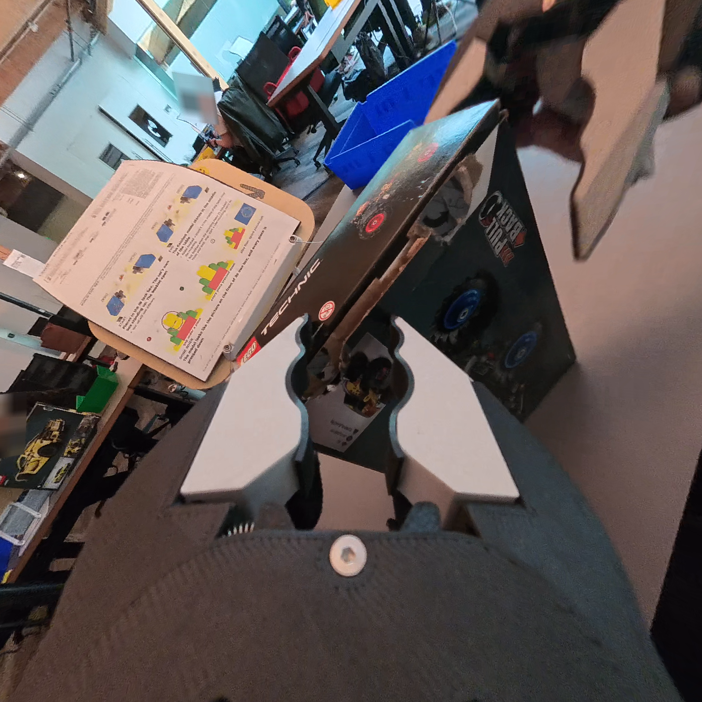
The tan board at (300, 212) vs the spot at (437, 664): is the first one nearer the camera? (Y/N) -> N
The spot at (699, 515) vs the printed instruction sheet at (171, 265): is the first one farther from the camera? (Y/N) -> N
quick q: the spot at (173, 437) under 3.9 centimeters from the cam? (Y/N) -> N
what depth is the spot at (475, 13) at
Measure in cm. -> That's 244.8 centimeters.
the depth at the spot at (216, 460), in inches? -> Around 2.7 inches.
